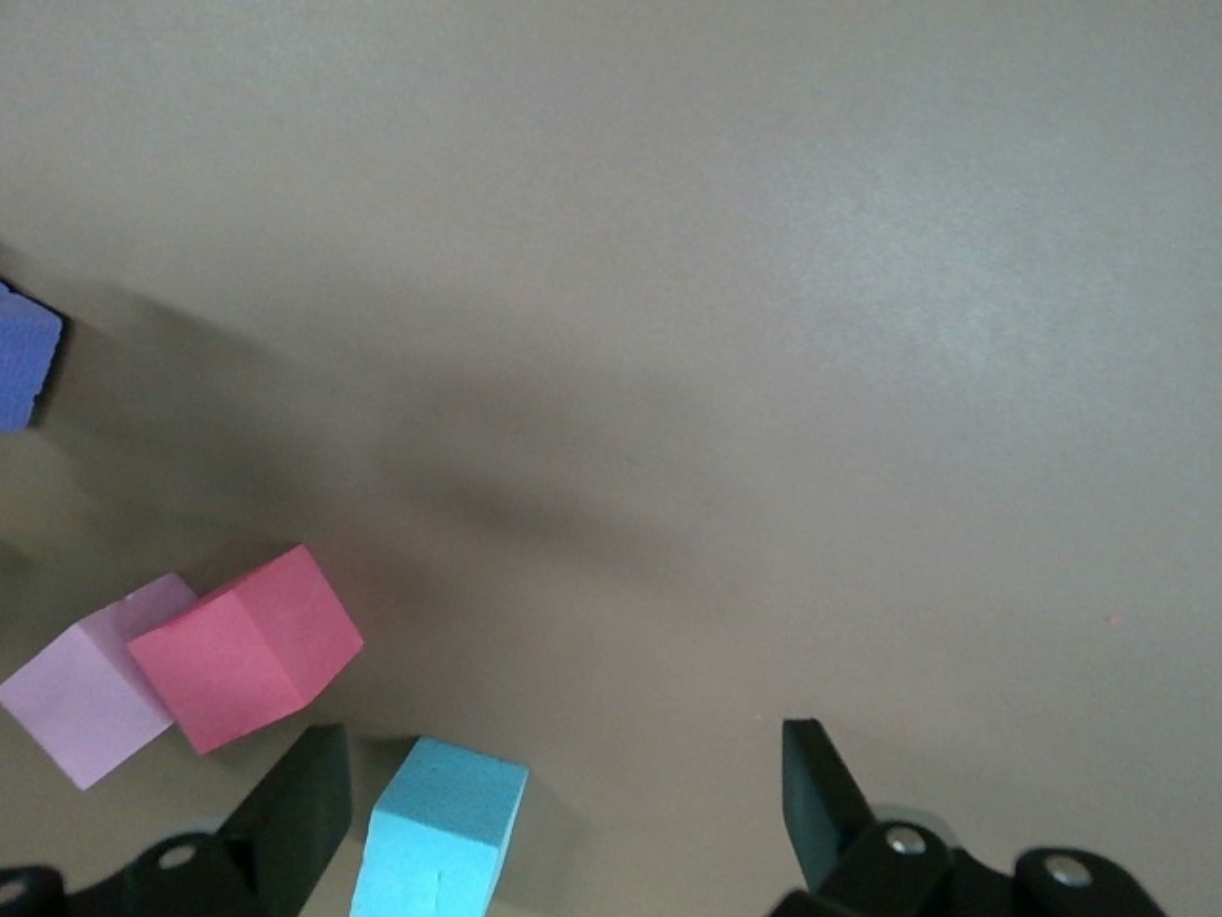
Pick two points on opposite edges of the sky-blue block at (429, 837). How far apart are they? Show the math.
Physical span: about 6.0 cm
Edge pixels: (370, 821), (502, 858)
Span in pixels = sqrt((502 - 370)^2 + (858 - 821)^2) = 137 px
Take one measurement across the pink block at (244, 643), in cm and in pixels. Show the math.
Physical span: about 6.0 cm
Edge pixels: (214, 593), (288, 714)
Span in pixels = sqrt((288 - 214)^2 + (714 - 593)^2) = 142 px
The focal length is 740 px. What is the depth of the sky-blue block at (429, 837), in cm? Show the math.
Distance = focal length * physical span / span in pixels = 740 * 6.0 / 137 = 32.4 cm
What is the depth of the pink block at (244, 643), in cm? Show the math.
Distance = focal length * physical span / span in pixels = 740 * 6.0 / 142 = 31.3 cm
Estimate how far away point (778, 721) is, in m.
0.35
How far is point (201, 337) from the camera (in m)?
0.34
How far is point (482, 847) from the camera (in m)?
0.32
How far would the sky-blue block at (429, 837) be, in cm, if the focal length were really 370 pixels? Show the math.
Distance = focal length * physical span / span in pixels = 370 * 6.0 / 137 = 16.2 cm
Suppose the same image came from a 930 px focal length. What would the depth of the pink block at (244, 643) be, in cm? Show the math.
Distance = focal length * physical span / span in pixels = 930 * 6.0 / 142 = 39.3 cm
